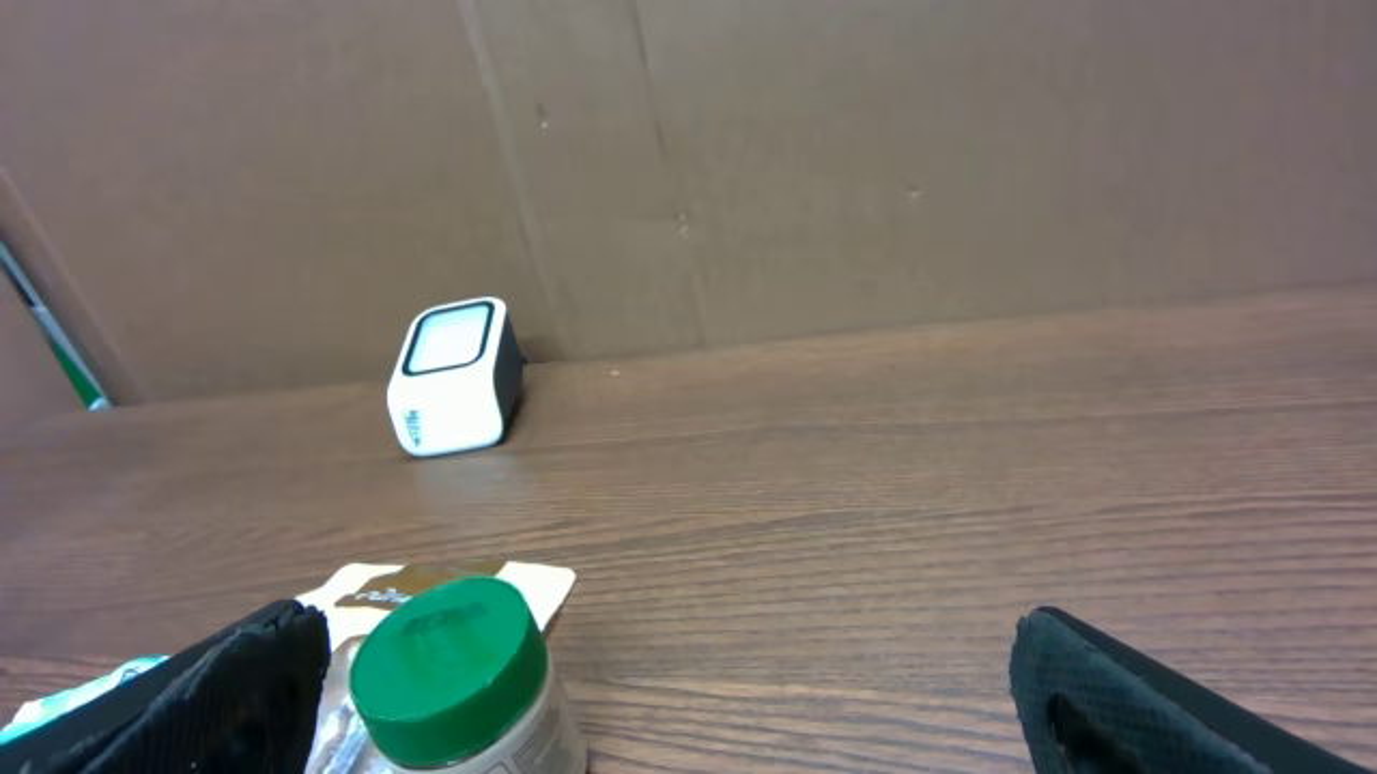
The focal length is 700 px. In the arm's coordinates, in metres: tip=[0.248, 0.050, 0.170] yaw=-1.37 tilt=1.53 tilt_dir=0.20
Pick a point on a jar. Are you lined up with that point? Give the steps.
Jar: pixel (461, 706)
Spot straight below the gripper: below the picture
Error right in the picture ≈ -0.092 m
Error up in the picture ≈ 0.081 m
Picture right, in the arm's axes = (cos(yaw), sin(yaw)) = (cos(-1.37), sin(-1.37)) = (0.199, -0.980)
Picture up, in the arm's axes = (-sin(yaw), cos(yaw)) = (0.980, 0.199)
Move = error right * picture right + error up * picture up = -0.092 * (0.199, -0.980) + 0.081 * (0.980, 0.199) = (0.061, 0.106) m
Target = tip + move = (0.248, 0.050) + (0.061, 0.106) = (0.309, 0.156) m
Length of the move = sqrt(0.061^2 + 0.106^2) = 0.122 m
Lined up (within 0.02 m)? 0.122 >= 0.02, so no
